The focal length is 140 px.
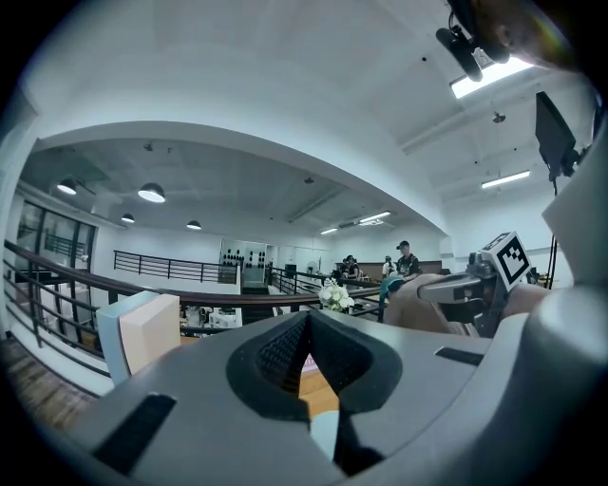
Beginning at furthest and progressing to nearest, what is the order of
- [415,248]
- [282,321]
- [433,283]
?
[415,248], [433,283], [282,321]

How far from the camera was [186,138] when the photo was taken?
77.7cm

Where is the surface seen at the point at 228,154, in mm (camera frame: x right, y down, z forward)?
(-1655, -1896, 2629)

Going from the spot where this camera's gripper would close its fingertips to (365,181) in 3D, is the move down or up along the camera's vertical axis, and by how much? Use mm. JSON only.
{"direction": "up", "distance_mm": 689}

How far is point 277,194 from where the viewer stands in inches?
171.04

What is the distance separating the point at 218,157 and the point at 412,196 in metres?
3.983

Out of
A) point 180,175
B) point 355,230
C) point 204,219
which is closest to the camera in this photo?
point 180,175

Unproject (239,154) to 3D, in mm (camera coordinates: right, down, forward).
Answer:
(-1399, -1886, 2676)

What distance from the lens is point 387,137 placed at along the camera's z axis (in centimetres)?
193.3

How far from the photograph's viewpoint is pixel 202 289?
4409 millimetres

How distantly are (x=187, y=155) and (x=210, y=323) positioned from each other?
4.911 metres

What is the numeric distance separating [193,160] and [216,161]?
22.73 inches

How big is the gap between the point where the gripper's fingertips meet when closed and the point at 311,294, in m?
0.996

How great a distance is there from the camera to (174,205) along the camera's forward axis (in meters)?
4.068

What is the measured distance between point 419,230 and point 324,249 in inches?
140.04

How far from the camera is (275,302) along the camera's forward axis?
2.931 ft

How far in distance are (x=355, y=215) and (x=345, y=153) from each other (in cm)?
429.5

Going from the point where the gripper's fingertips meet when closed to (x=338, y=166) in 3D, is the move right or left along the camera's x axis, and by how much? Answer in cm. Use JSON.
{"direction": "right", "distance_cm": 31.4}

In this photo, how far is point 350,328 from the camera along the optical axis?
0.073m

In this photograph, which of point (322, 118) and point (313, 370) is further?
point (322, 118)

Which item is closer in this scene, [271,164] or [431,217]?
[431,217]

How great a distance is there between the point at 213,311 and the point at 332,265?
189.48 inches

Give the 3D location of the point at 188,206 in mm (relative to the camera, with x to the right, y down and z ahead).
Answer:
(-4258, -1272, 4352)

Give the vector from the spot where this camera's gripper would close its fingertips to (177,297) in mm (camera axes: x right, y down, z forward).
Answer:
(-407, 125, 234)

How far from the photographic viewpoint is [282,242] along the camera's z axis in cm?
576.6

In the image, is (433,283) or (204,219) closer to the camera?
(433,283)

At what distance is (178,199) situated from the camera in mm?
3980
